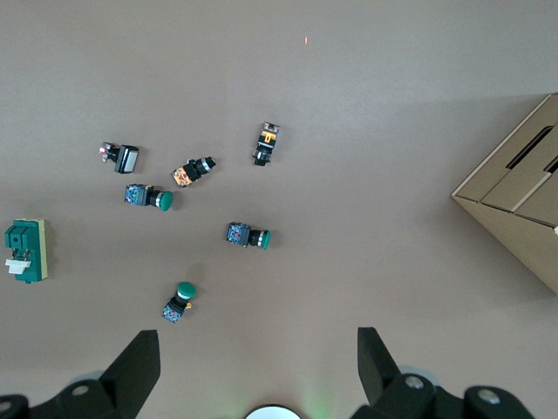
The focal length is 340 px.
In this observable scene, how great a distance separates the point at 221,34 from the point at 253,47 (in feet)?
0.197

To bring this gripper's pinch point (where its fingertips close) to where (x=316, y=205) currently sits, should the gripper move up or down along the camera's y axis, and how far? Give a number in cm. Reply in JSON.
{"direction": "up", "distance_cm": 7.0}

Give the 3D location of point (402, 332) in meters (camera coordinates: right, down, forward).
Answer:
(0.250, 0.250, 0.693)

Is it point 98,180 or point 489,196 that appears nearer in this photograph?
point 489,196

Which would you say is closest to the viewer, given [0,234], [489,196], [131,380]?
[131,380]

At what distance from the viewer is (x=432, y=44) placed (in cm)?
58.2

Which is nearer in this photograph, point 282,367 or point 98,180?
point 98,180

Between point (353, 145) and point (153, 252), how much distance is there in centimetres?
43.7

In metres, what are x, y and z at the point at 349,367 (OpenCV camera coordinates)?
(0.144, 0.332, 0.711)

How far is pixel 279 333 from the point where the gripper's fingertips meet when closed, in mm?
569

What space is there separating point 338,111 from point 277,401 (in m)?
0.616

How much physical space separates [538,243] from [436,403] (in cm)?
49.5

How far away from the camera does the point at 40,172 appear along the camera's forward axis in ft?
2.086

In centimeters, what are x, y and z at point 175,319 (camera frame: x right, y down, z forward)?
(-20.8, 21.3, 66.2)

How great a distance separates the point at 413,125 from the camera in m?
0.610

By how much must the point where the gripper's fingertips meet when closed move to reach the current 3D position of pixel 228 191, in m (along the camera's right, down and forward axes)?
(-0.088, -0.096, 0.475)

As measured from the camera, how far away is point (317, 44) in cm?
58.5

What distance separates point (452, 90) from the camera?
59.6 centimetres

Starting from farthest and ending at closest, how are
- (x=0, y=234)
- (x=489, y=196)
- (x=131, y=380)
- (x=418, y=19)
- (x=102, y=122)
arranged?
(x=0, y=234) > (x=102, y=122) > (x=418, y=19) > (x=489, y=196) > (x=131, y=380)

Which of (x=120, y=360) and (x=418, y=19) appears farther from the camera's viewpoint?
(x=418, y=19)

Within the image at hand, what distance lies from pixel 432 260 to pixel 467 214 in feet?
0.361

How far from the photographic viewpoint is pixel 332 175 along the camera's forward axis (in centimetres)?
63.0

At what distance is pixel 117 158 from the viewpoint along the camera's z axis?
0.604 meters

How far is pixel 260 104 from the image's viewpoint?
606 mm

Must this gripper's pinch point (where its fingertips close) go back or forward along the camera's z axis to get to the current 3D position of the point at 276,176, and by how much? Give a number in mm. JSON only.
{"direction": "forward", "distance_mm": 468}

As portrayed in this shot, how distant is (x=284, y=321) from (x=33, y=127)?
607mm

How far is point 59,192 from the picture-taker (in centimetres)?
64.3
